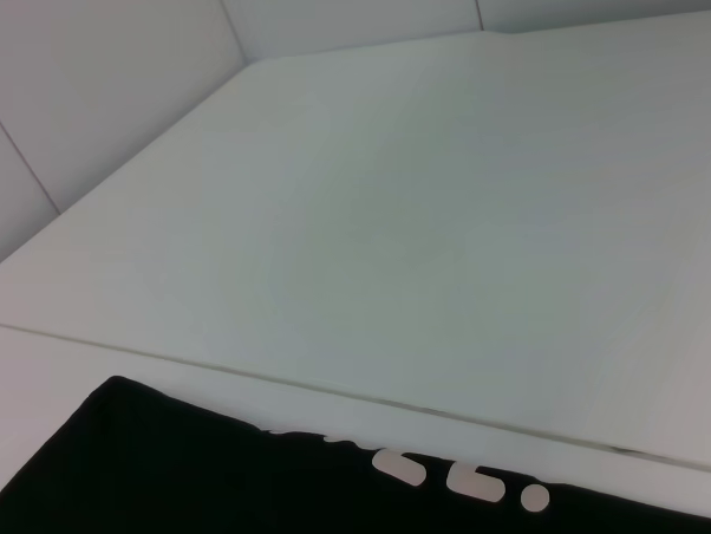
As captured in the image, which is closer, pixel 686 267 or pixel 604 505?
pixel 604 505

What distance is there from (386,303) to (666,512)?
0.826ft

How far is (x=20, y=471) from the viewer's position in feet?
1.640

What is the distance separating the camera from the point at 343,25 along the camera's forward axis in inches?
40.13

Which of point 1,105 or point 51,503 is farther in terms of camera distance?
point 1,105

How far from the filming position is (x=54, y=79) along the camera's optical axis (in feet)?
2.921

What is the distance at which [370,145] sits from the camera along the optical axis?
76.9cm

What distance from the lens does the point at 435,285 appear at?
533mm

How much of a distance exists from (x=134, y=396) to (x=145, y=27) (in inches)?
24.87

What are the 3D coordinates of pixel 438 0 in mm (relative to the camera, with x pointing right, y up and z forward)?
(107, 343, 927)

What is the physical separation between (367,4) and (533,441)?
0.744 m

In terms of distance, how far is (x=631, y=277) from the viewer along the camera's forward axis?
0.472 meters

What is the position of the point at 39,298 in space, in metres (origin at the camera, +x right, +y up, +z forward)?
(-0.318, -0.032, 0.729)

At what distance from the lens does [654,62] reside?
71.4 cm

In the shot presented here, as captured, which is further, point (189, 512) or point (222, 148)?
point (222, 148)

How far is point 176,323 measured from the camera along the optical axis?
606 mm

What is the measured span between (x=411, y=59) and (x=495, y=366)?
59.9 centimetres

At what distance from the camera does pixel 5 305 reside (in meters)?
0.740

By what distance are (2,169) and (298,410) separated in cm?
57.5

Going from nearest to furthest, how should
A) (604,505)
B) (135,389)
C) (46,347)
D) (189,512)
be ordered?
1. (604,505)
2. (189,512)
3. (135,389)
4. (46,347)

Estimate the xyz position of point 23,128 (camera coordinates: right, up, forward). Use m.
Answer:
(-0.396, 0.166, 0.864)

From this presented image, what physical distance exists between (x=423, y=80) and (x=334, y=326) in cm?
44.6

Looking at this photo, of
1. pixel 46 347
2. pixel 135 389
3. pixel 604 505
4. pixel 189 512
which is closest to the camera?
pixel 604 505
